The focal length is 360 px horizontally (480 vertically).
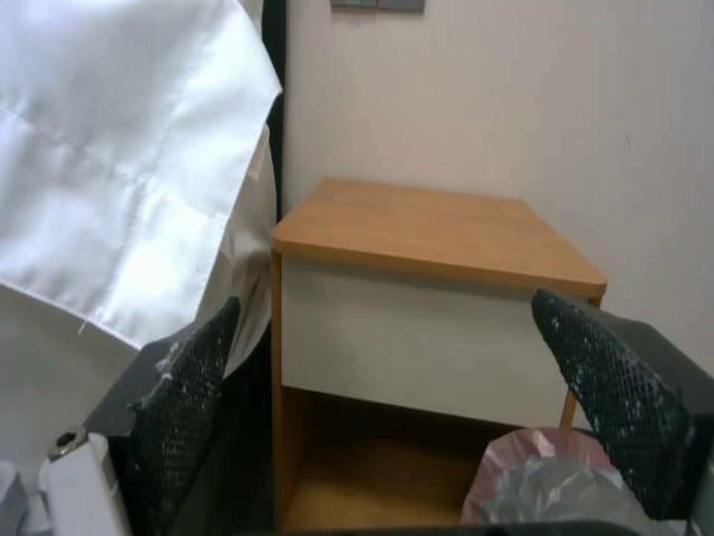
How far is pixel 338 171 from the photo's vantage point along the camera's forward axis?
0.742 m

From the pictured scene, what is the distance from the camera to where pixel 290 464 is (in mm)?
600

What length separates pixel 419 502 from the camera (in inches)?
25.11

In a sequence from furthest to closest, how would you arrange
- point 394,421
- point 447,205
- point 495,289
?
1. point 394,421
2. point 447,205
3. point 495,289

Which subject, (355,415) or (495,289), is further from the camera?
(355,415)

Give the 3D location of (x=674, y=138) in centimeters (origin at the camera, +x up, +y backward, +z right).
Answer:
(18.7, -66.7, 58.7)

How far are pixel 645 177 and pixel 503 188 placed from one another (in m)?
0.266

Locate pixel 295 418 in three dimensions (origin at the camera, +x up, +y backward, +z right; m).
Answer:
(-0.188, -0.619, -0.106)

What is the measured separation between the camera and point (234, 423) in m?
0.732

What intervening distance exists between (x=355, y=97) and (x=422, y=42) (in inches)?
5.71

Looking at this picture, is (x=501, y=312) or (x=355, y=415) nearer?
(x=501, y=312)

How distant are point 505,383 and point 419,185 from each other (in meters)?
0.360

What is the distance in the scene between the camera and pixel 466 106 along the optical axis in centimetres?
68.5

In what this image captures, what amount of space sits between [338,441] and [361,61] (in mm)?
557

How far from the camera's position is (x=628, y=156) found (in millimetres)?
682

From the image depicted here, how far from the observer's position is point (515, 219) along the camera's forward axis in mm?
594

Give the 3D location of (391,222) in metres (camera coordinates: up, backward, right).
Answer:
(0.054, -0.519, 0.049)

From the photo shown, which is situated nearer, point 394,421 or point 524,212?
point 524,212

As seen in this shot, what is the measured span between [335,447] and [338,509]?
10.9 cm

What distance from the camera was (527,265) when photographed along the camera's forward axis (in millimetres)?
445

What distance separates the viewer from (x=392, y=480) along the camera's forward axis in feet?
2.191

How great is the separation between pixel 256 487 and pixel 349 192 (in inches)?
18.32

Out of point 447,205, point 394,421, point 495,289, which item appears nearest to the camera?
point 495,289
